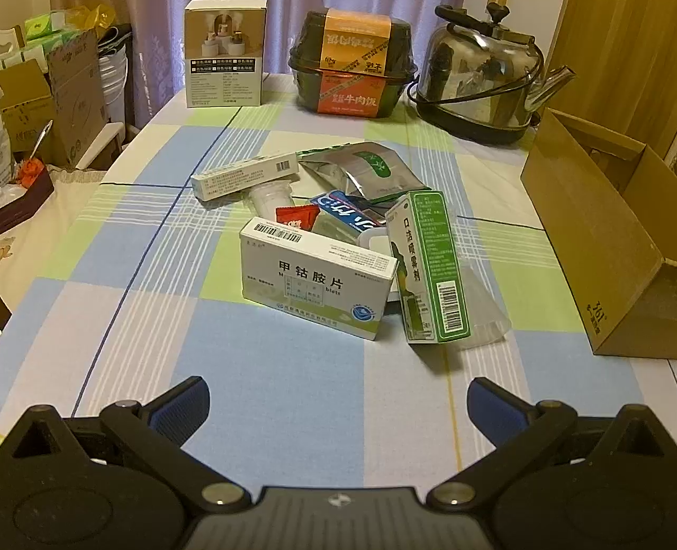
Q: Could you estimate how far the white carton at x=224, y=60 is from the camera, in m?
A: 0.565
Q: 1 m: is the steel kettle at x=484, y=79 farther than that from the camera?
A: No
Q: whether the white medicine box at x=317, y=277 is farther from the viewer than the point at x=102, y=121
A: No
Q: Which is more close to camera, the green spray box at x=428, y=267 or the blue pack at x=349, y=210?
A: green spray box
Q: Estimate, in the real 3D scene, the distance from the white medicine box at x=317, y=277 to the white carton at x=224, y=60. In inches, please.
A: 18.8
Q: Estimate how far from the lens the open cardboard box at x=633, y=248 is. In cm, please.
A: 28.7
